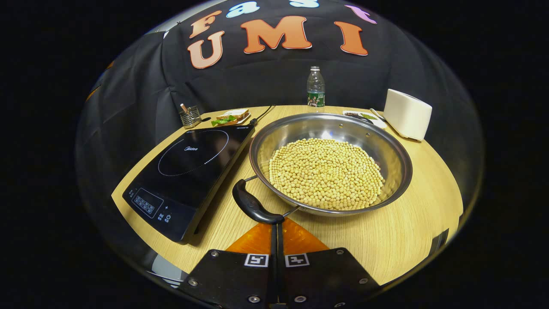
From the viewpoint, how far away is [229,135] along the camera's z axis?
0.334m

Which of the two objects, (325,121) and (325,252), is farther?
(325,121)

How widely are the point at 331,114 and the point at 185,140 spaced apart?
0.416 m

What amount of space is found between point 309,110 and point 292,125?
0.190 m

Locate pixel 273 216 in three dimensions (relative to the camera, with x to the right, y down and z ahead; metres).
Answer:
(-0.002, 0.067, 0.126)

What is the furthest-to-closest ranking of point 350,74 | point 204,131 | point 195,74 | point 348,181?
1. point 195,74
2. point 350,74
3. point 204,131
4. point 348,181

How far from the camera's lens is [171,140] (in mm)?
502

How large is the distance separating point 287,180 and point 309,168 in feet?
0.169

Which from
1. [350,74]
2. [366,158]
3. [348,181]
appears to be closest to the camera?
[348,181]

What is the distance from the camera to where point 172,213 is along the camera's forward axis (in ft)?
0.473

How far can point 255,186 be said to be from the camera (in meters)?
0.249

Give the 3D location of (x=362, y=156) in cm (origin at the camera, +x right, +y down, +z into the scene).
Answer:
(18.9, -0.2, 26.0)

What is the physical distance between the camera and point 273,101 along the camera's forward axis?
2.397ft

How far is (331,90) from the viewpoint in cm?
61.3

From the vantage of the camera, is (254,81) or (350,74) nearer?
(350,74)

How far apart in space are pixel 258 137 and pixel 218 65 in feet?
2.529

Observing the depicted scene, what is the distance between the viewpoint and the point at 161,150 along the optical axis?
1.436 feet

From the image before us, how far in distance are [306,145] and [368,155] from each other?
14.8 cm

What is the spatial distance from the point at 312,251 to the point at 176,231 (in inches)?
6.57

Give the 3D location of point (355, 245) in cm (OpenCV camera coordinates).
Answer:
(10.6, 13.2, 12.5)

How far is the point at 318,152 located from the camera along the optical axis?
292 millimetres

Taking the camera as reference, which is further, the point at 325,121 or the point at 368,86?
the point at 368,86

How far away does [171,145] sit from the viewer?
33.7 cm
